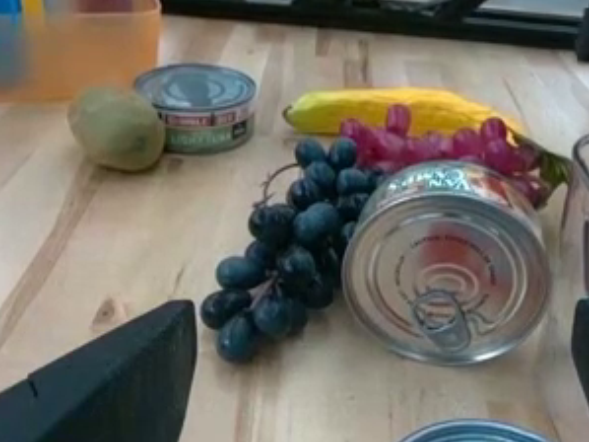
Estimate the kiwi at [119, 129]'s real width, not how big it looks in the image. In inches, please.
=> 2.2 inches.
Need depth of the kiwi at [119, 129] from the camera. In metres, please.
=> 0.385 metres.
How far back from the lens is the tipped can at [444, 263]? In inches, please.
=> 9.8 inches.
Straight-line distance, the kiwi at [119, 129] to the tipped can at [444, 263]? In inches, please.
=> 9.1 inches.
